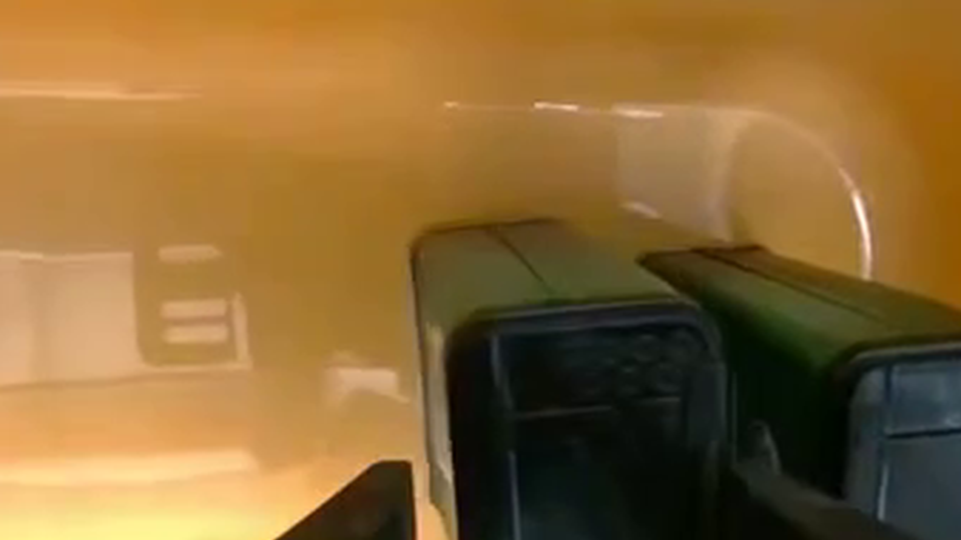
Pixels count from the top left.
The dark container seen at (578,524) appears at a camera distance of 0.10 meters.
